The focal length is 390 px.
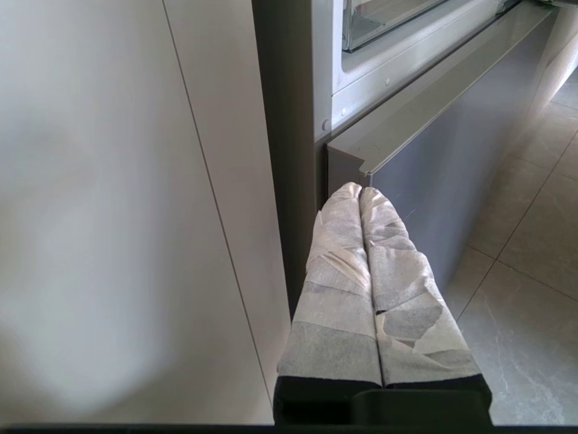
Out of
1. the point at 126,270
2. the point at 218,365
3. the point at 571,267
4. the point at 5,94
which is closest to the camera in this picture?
the point at 5,94

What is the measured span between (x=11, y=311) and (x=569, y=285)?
131.6 cm

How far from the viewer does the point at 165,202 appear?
0.882 feet

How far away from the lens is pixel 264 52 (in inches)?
12.24

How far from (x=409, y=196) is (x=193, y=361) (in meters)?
0.281

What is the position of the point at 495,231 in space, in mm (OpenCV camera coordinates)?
(685, 49, 1242)

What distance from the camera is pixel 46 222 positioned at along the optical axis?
0.213m

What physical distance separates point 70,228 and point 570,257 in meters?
1.367

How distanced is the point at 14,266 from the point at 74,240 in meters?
0.030

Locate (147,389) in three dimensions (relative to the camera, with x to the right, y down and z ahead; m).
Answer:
(-0.117, 0.144, 0.336)

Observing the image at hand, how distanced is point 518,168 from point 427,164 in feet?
4.090

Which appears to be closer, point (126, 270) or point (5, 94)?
point (5, 94)

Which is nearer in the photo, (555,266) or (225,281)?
(225,281)

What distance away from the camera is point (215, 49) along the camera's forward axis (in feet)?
0.812

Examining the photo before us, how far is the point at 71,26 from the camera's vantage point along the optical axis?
0.607 ft

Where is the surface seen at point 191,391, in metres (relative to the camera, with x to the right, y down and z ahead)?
(-0.095, 0.171, 0.391)

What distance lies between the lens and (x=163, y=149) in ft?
0.818

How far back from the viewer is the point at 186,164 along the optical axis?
26.9 cm

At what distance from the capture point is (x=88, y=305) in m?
0.254

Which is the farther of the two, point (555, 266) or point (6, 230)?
point (555, 266)

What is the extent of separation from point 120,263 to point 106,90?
0.109 m

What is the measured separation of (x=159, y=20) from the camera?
8.39 inches

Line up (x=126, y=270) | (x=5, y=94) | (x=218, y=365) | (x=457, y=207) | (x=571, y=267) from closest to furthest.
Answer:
(x=5, y=94)
(x=126, y=270)
(x=218, y=365)
(x=457, y=207)
(x=571, y=267)
